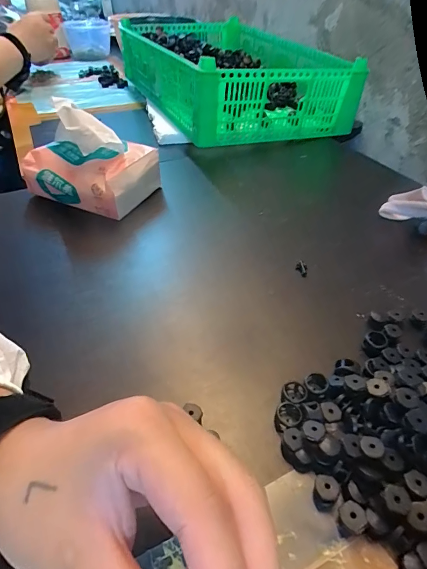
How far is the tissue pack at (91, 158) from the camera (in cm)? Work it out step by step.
Endpoints: (35, 147), (144, 200)
Real size ≈ 14.3 cm
Size in pixels = √((144 - 35)² + (200 - 147)²) = 121 px
Focal length ≈ 360 px
Distance from the camera = focal length · real size / size in pixels = 360 · 14.3 / 121 = 42.5 cm
